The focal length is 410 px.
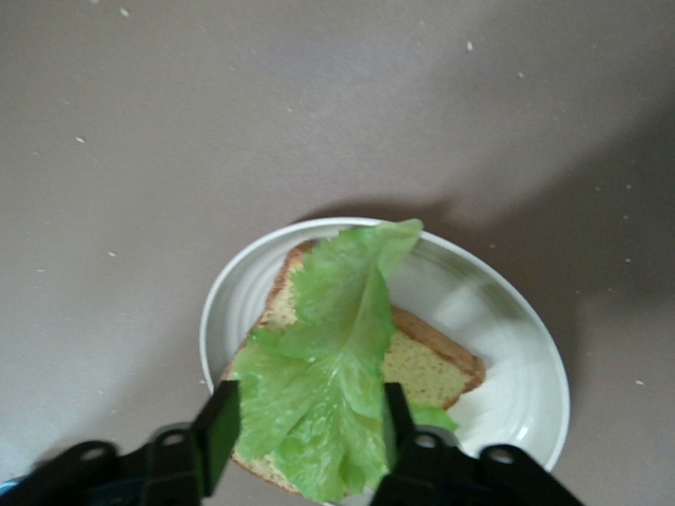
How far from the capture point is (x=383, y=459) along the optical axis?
20.8 cm

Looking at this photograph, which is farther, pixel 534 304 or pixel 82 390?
pixel 82 390

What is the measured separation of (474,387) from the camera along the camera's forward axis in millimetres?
205

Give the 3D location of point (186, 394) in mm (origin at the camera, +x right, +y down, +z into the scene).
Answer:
(-117, 107, 310)

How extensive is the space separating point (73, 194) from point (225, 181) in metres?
0.121

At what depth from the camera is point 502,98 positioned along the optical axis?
0.170 m

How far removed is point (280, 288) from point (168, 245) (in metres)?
0.092

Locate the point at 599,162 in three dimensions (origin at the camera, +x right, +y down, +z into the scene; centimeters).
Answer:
(10.8, -3.8, 16.8)

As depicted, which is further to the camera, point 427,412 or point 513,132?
point 427,412

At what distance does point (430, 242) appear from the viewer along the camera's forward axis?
18.2 cm

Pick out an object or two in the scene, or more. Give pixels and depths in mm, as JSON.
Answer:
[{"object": "beige plate", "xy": [496, 315], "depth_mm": 194}, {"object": "green lettuce leaf", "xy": [326, 368], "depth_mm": 196}]

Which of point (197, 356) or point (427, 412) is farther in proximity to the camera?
point (197, 356)

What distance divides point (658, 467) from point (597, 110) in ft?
0.611

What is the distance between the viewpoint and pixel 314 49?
0.614 ft

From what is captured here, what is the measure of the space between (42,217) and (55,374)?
0.155 meters

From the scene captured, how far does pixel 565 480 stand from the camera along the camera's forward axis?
23.1cm

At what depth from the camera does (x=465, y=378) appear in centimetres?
20.4

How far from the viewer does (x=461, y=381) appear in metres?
0.205
